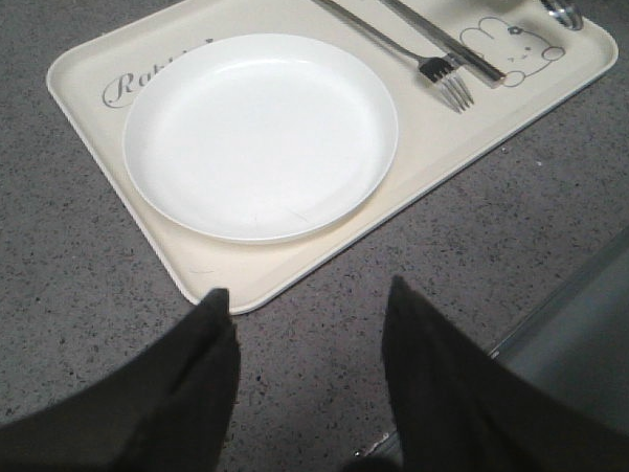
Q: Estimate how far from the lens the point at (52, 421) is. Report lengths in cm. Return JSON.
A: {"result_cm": 7.0}
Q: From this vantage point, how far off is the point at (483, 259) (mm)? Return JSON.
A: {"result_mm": 313}
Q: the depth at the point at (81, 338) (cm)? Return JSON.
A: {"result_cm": 29.3}
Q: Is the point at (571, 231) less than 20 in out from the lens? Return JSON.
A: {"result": true}
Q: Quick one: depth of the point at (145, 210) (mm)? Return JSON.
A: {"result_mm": 329}
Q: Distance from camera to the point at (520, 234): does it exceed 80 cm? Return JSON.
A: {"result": false}
